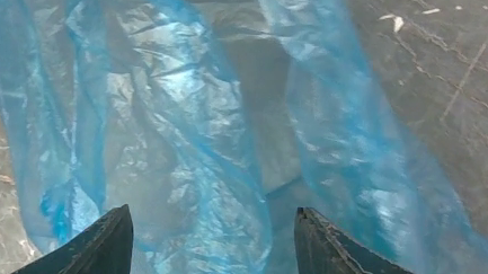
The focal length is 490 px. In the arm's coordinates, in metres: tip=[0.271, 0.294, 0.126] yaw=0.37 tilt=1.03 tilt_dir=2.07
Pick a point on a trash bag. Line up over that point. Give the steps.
Trash bag: pixel (182, 79)
Going straight down, the gripper lands at: (259, 220)
Gap right in the image ≈ -0.042 m
Gap up in the image ≈ 0.079 m
Image right, in the arm's axes = (cos(yaw), sin(yaw)) = (cos(0.37), sin(0.37)) = (0.932, 0.362)
Image up, in the arm's axes = (-sin(yaw), cos(yaw)) = (-0.362, 0.932)
Move = gap right × image right + gap up × image up = -0.042 × (0.932, 0.362) + 0.079 × (-0.362, 0.932) = (-0.068, 0.058) m
Goal = tip + move = (0.271, 0.294) + (-0.068, 0.058) = (0.203, 0.352) m
Distance to move = √((-0.068)² + 0.058²) = 0.089 m
Lined up before the move (within 0.02 m)? 0.089 ≥ 0.02, so no
